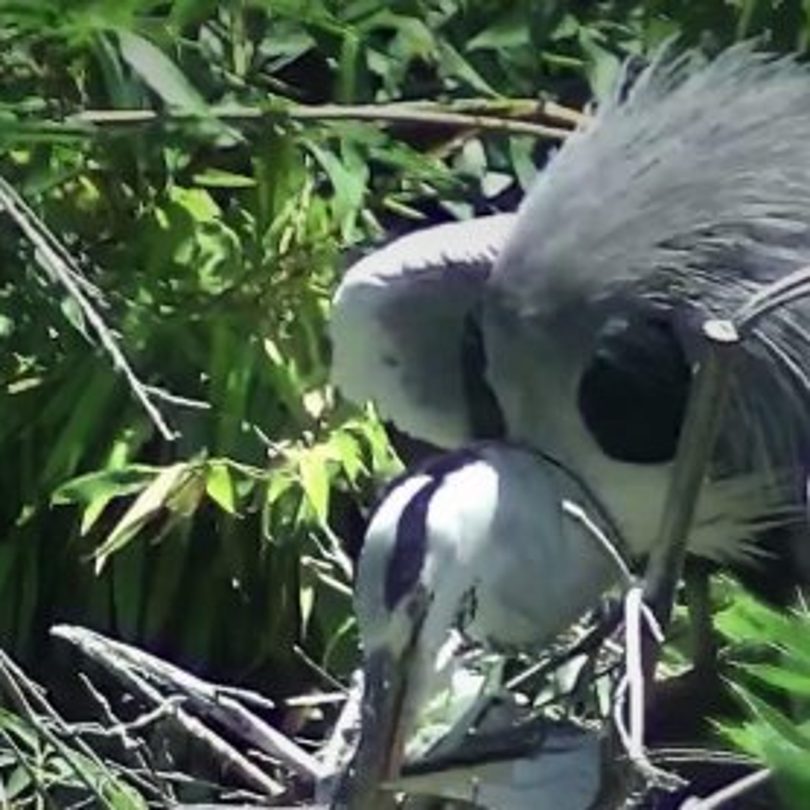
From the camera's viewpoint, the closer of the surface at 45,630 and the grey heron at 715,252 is the grey heron at 715,252.
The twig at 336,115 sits 9.0 feet from the camera.
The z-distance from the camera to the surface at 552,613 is 7.9 feet.
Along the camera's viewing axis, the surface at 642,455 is 8.1 feet out.
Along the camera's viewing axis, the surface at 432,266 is 8.4 feet out.
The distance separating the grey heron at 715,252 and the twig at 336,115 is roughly 1.3 feet.
